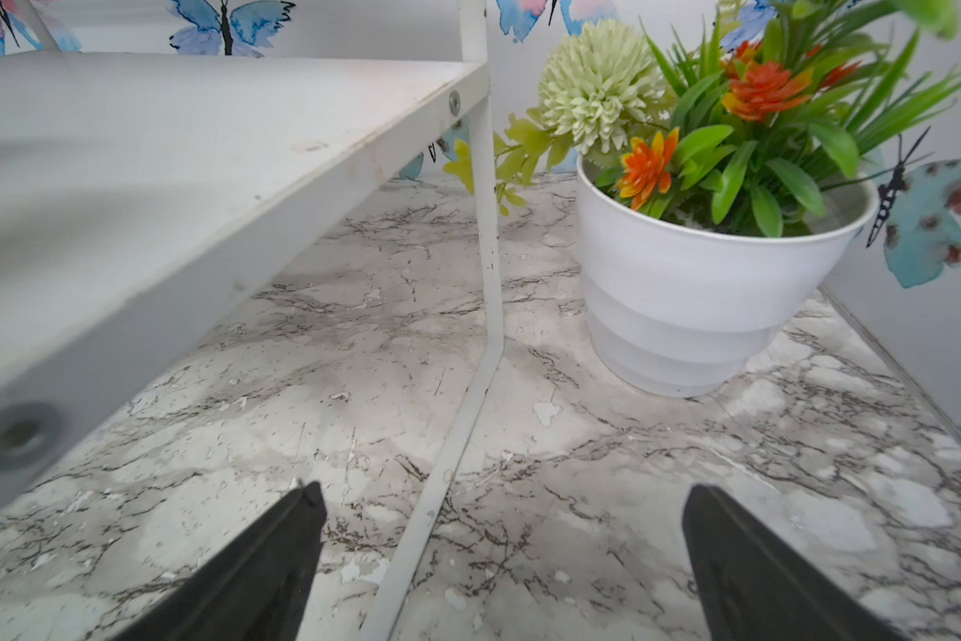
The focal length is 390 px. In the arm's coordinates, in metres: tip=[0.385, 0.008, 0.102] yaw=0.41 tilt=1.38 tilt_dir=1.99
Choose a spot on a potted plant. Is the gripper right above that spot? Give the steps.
Potted plant: pixel (727, 199)
Spot straight below the gripper: (502, 637)
Gap right in the image ≈ 0.092 m
Gap up in the image ≈ 0.099 m
Image right, in the arm's axes = (cos(yaw), sin(yaw)) = (cos(0.41), sin(0.41)) = (0.917, 0.399)
Image up, in the arm's axes = (-sin(yaw), cos(yaw)) = (-0.399, 0.917)
Move = gap right × image right + gap up × image up = 0.092 × (0.917, 0.399) + 0.099 × (-0.399, 0.917) = (0.045, 0.127) m
Target = tip + move = (0.385, 0.008) + (0.045, 0.127) = (0.430, 0.135) m
Length of the move = √(0.045² + 0.127²) = 0.135 m
Lined up (within 0.02 m)? 0.135 ≥ 0.02, so no
